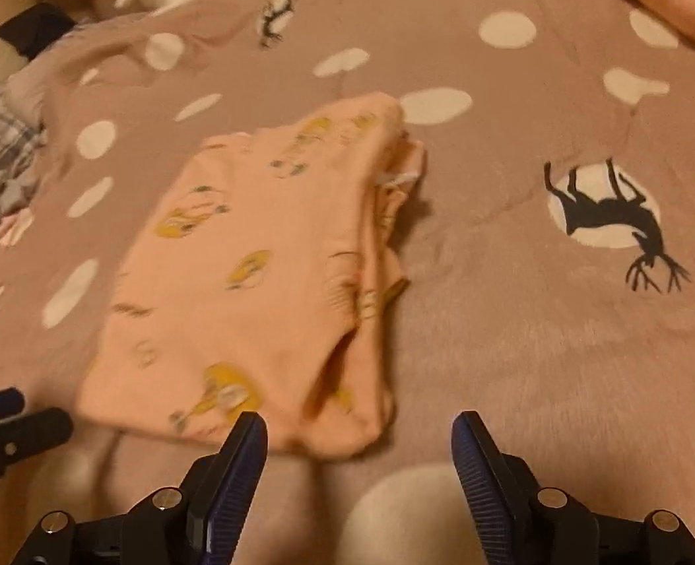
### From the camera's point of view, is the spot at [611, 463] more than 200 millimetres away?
No

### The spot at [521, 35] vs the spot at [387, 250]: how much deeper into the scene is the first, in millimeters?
181 millimetres

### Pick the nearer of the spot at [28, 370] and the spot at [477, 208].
The spot at [477, 208]

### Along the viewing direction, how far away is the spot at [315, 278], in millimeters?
165 millimetres

